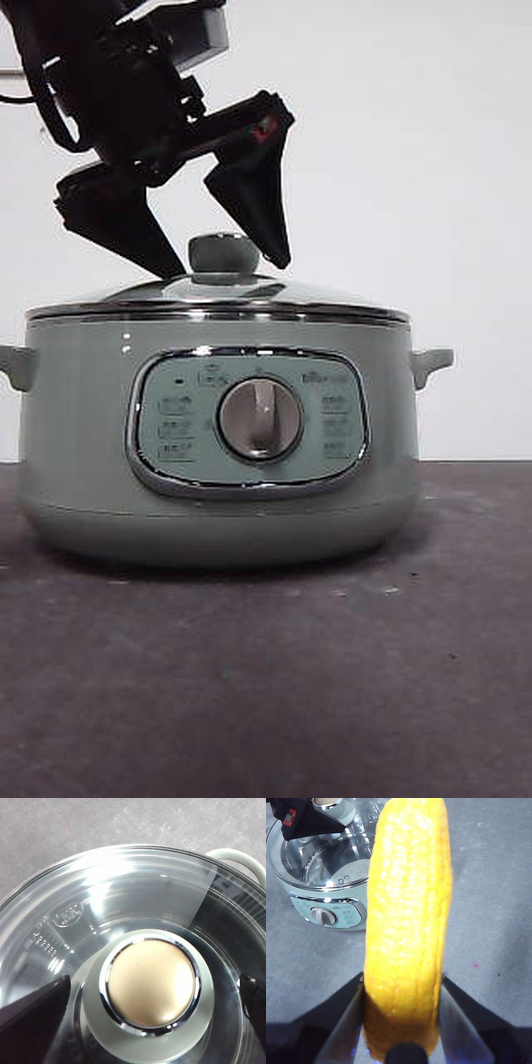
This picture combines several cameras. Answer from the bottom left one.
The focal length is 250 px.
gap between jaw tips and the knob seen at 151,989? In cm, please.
2.0
